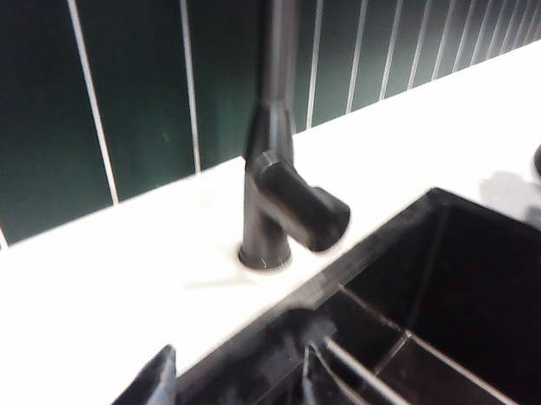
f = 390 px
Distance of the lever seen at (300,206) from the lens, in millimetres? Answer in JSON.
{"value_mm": 258}

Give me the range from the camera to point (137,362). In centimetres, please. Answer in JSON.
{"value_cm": 26.3}

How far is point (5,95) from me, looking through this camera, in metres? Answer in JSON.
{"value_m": 0.230}

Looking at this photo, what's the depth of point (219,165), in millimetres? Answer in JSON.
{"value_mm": 375}

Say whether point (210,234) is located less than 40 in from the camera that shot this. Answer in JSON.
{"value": true}

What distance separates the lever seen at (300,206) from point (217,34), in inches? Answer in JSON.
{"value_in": 6.3}

